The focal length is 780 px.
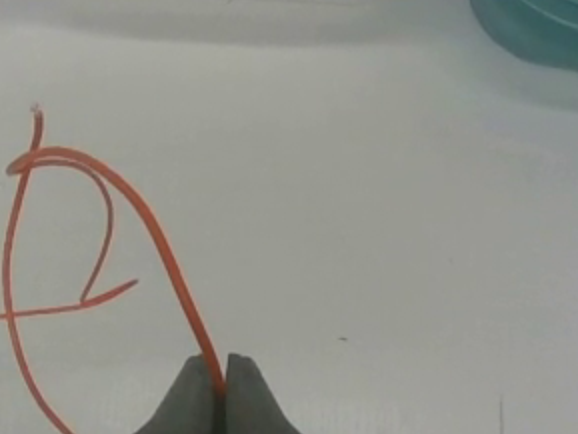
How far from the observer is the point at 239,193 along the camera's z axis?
0.46 metres

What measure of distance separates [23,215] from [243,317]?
0.14m

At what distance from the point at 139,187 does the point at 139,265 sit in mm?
48

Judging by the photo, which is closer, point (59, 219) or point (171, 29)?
point (59, 219)

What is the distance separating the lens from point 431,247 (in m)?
0.46

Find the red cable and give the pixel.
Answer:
(151, 225)

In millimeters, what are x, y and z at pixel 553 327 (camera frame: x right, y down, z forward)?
(147, 62, 448)

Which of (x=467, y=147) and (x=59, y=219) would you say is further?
(x=467, y=147)

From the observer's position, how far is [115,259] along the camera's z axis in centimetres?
44.4

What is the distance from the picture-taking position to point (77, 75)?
0.48 m

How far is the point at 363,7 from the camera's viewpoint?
0.51 meters

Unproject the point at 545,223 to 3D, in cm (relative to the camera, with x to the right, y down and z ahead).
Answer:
(14.8, 0.4, 46.8)

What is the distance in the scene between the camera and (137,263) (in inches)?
17.51

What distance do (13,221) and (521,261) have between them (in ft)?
0.97

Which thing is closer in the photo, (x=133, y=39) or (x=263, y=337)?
(x=263, y=337)

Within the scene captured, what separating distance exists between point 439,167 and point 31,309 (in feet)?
0.83

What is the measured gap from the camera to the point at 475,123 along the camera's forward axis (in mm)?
487

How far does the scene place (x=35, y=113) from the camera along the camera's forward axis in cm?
47.2
